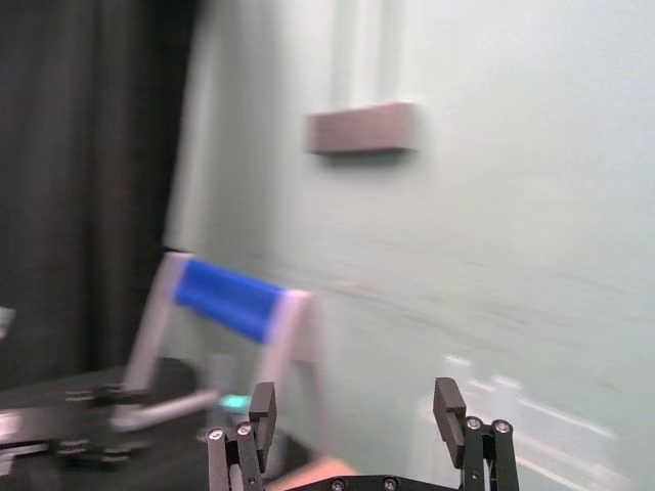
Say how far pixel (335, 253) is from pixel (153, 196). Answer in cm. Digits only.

47

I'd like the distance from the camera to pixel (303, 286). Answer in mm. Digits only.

1022

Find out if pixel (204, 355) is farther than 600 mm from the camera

Yep.

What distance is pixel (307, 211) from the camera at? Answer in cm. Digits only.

100

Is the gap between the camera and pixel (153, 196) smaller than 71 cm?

Nope.

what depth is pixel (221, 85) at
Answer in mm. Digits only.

1268

